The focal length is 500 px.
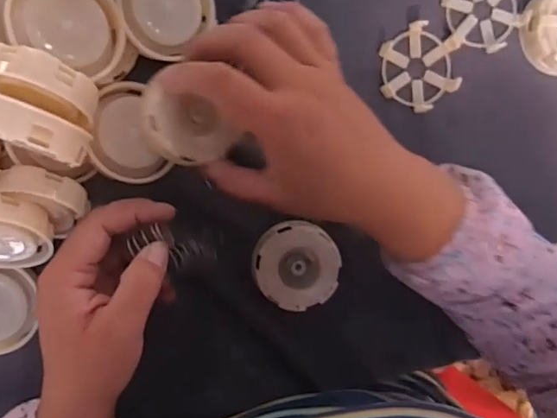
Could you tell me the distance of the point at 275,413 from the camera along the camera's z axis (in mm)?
380

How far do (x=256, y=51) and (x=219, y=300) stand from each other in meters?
0.198

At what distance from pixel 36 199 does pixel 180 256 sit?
0.330 feet

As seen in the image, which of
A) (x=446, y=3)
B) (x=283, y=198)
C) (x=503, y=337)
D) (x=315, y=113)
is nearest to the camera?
(x=315, y=113)

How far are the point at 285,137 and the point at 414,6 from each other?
0.181 metres

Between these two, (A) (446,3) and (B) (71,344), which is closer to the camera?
(B) (71,344)

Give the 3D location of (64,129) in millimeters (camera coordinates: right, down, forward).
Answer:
(-121, -45, 280)

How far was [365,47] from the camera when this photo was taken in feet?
1.296

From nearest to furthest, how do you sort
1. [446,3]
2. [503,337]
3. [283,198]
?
[283,198], [503,337], [446,3]

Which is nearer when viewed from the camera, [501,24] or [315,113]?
[315,113]

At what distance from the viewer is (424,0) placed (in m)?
0.395

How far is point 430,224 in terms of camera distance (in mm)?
311

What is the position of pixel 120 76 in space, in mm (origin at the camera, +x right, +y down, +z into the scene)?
(-110, -92, 348)

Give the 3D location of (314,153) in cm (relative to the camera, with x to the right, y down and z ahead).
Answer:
(2.0, -3.2, 29.6)

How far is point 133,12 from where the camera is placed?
1.071ft

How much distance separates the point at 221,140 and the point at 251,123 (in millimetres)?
56

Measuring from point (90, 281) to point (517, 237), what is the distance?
0.865ft

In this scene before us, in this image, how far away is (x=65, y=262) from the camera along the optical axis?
0.293 meters

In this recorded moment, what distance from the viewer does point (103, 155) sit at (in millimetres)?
334

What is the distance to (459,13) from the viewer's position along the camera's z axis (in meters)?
0.401

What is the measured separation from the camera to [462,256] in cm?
31.4

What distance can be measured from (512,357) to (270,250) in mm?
185

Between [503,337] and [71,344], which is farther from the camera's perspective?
[503,337]
